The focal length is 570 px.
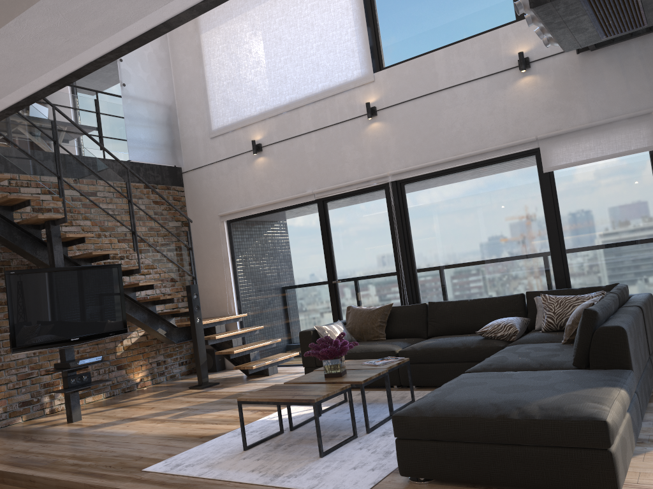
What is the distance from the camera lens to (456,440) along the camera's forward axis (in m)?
2.65

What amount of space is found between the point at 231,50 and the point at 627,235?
5.35 m

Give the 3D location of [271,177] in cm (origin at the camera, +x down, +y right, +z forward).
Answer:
(-97, -71, 730)

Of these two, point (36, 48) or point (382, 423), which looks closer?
point (36, 48)

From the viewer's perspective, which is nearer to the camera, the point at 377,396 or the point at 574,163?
the point at 377,396

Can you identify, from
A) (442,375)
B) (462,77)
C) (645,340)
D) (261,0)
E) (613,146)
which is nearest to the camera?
(645,340)

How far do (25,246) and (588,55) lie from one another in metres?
5.74

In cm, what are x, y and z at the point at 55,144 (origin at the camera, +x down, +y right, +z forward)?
(-108, -268, 558)

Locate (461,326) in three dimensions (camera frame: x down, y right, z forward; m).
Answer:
(0.70, 1.28, 5.37)

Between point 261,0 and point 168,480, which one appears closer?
point 168,480

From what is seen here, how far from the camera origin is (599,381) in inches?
112

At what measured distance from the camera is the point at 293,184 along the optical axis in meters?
7.10

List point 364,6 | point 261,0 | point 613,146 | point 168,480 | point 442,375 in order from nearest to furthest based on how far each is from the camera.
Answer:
point 168,480 < point 442,375 < point 613,146 < point 364,6 < point 261,0

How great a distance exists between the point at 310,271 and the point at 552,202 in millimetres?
2983

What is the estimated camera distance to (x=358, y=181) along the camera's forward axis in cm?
653

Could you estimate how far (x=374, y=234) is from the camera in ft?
21.6

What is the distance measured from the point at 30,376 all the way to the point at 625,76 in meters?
6.57

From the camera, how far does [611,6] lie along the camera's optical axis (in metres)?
3.41

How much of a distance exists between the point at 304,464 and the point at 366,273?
357cm

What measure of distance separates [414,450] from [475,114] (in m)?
4.01

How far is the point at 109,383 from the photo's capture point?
679 centimetres

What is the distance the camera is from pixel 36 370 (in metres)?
6.09

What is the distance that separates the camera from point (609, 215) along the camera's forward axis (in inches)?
205
